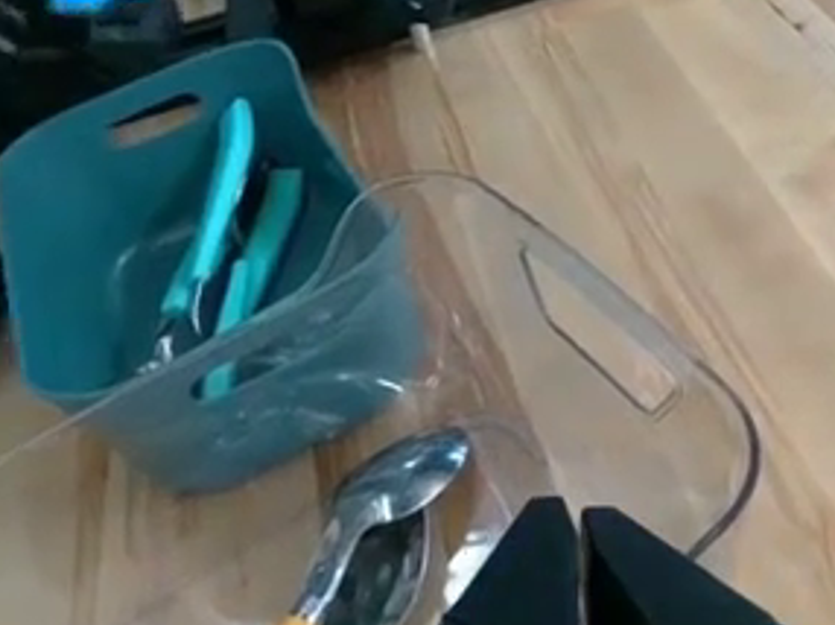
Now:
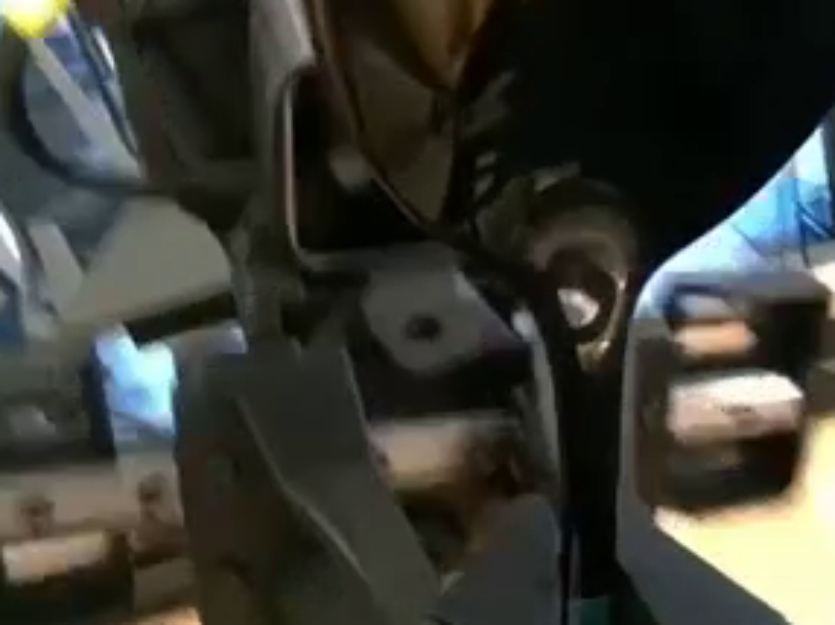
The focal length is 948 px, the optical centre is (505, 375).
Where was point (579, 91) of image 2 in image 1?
out of view
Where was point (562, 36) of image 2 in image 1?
out of view
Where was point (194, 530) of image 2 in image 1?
moved
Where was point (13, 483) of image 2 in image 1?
out of view
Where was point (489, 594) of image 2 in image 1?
on the gripper
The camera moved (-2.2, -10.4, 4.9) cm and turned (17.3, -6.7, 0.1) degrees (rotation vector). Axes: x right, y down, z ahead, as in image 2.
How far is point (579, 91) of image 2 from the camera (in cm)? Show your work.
In image 1: out of view, so can't triangulate
Depth ≈ 9.2 cm
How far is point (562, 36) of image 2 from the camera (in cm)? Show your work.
In image 1: out of view, so can't triangulate
Depth ≈ 8.9 cm
